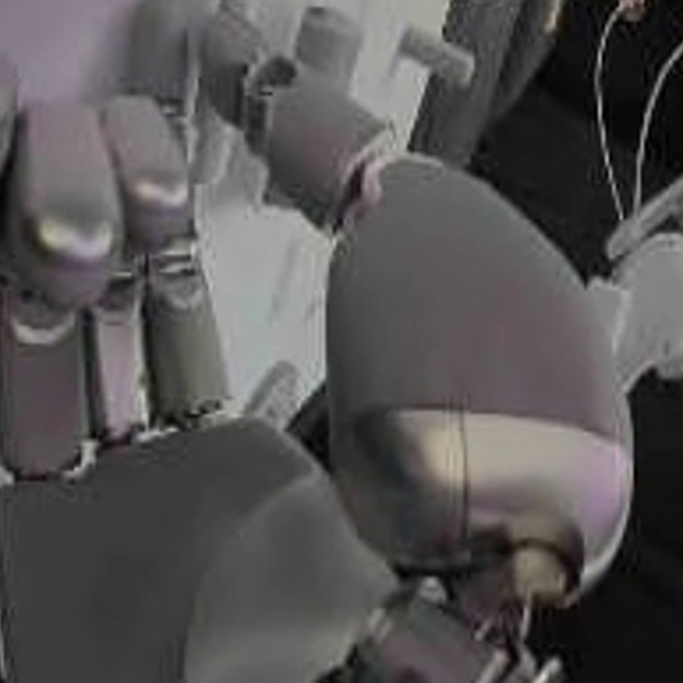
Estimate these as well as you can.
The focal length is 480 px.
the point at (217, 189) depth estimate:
18.2cm.
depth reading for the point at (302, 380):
44.0cm.
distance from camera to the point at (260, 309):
27.5cm.
